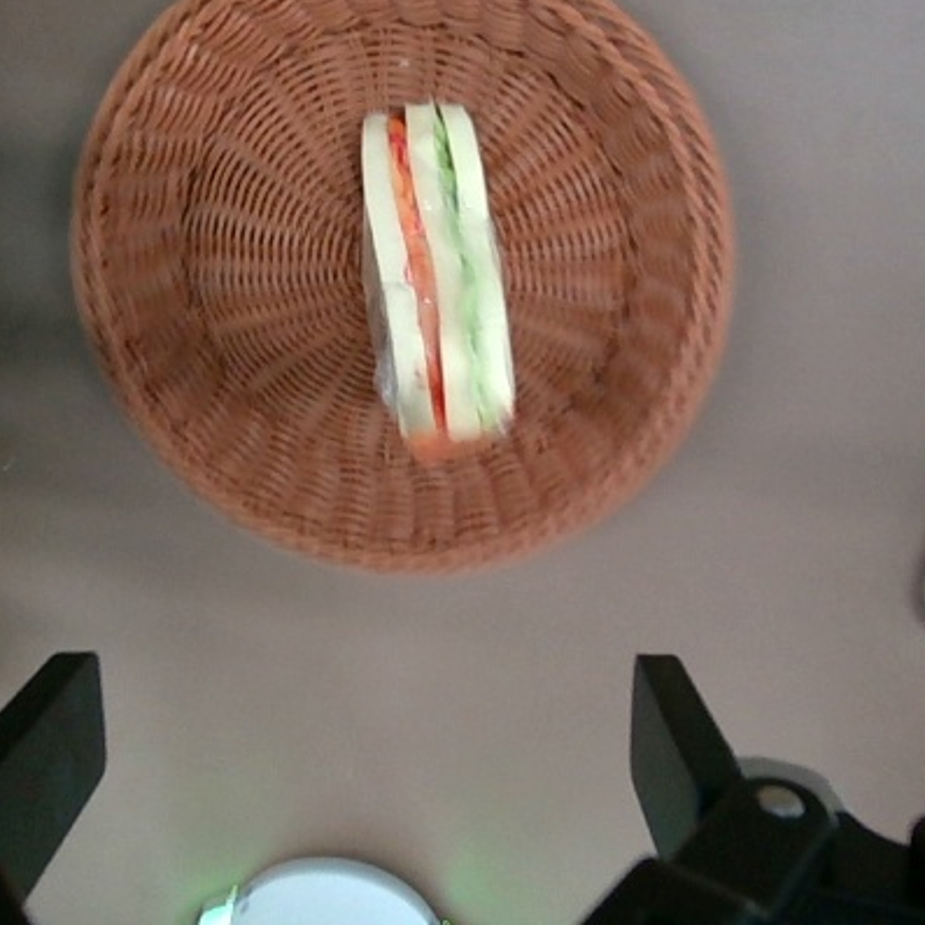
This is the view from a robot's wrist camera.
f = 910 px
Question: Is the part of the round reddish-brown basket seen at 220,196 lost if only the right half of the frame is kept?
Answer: Yes.

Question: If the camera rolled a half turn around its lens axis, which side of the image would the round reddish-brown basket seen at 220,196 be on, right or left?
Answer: Right.

